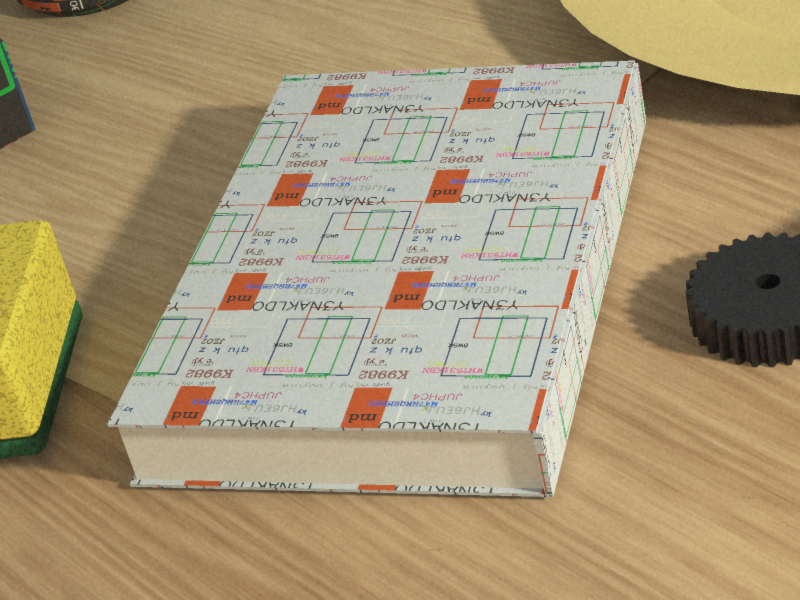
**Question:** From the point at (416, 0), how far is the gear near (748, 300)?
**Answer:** 24.0 cm.

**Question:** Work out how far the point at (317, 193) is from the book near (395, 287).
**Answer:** 5.9 cm.

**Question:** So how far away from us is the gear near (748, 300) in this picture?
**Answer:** 54.6 cm.

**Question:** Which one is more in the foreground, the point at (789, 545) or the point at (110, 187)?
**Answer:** The point at (789, 545).

